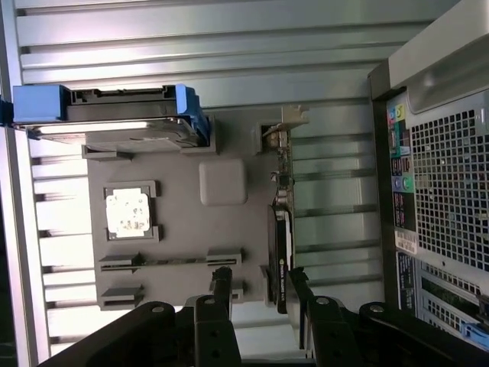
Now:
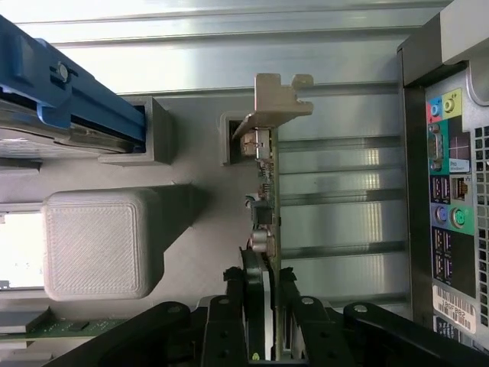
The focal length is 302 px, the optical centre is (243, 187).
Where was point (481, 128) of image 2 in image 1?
[414, 127]
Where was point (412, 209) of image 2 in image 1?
[380, 180]
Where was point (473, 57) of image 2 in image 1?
[408, 84]
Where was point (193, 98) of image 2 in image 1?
[233, 110]
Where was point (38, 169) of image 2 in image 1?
[131, 159]
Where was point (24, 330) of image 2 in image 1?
[130, 263]
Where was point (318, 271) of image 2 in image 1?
[319, 226]
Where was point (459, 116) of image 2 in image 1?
[404, 120]
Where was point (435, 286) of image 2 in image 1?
[396, 231]
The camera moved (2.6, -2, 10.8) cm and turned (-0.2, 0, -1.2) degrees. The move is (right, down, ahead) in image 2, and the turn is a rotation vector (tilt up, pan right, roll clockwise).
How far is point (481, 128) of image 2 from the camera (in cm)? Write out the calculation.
In image 1: (414, 127)
Lens distortion: small
Without the rotation = (414, 127) rotated by (0.2, 0, 1.2) degrees = (415, 130)
Shift in x = 415 - 481 = -66 px
Pixels from centre = 415 - 243 = 172 px
Depth = (focal length * move right - pixels from centre * move ahead) / shift = (302 * 2.6 - 172 * 10.8) / (-66) = (785.2 - 1857.6) / (-66) = -1072.4 / (-66) = 16.2 cm
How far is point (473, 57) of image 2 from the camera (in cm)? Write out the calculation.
In image 1: (408, 84)
Lens distortion: small
Without the rotation = (408, 84) rotated by (0.2, 0, 1.2) degrees = (410, 86)
Shift in x = 410 - 473 = -63 px
Pixels from centre = 410 - 243 = 167 px
Depth = (focal length * move right - pixels from centre * move ahead) / shift = (302 * 2.6 - 167 * 10.8) / (-63) = (785.2 - 1803.6) / (-63) = -1018.4 / (-63) = 16.2 cm
